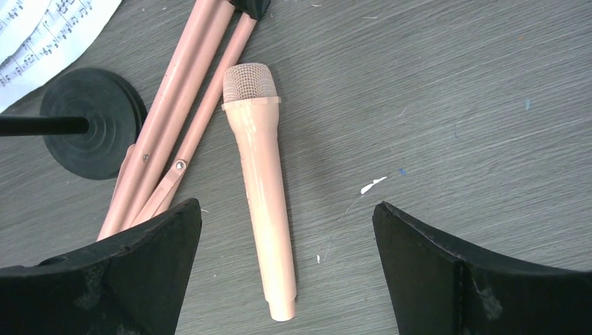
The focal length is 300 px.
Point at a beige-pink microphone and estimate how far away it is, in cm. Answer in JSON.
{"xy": [251, 99], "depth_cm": 23.4}
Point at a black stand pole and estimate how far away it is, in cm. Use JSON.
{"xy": [17, 125], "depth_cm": 22.4}
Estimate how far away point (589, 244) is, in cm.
25.7
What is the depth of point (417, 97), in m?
0.260
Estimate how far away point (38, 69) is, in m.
0.303
